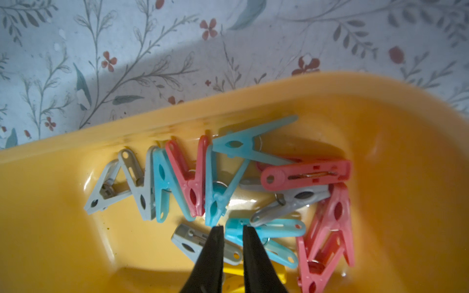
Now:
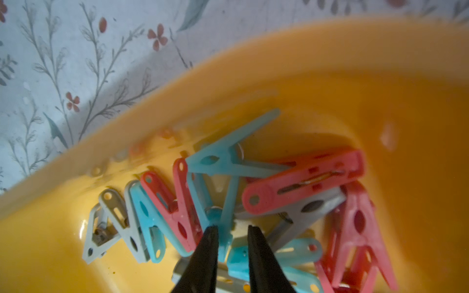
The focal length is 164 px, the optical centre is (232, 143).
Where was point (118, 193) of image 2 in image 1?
[134, 154]
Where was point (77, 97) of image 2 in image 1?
[114, 58]
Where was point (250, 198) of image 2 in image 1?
[267, 176]
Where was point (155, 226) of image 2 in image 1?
[168, 189]
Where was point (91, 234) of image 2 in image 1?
[100, 187]
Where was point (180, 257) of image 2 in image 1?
[182, 222]
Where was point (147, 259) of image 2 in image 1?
[152, 218]
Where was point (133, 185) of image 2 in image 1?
[154, 150]
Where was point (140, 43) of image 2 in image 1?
[191, 29]
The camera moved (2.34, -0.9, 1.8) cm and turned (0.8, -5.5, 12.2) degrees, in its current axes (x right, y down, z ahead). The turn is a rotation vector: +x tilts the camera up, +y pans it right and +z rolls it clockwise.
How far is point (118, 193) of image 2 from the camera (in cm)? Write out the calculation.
In image 1: (134, 154)
Lens distortion: small
Without the rotation = (134, 154) rotated by (-0.8, 5.5, -12.2) degrees = (158, 174)
Shift in x = 158 - 118 = 40 px
Pixels from centre = 158 - 232 = -74 px
Depth = (focal length * move right - pixels from centre * move ahead) / shift = (164 * 2.34 - (-74) * 1.8) / 40 = (383.76 - (-133.2)) / 40 = 516.96 / 40 = 12.9 cm
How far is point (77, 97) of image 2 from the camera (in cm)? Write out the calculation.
In image 1: (114, 58)
Lens distortion: small, but non-square pixels can throw off triangulation
Estimated depth: about 11.9 cm
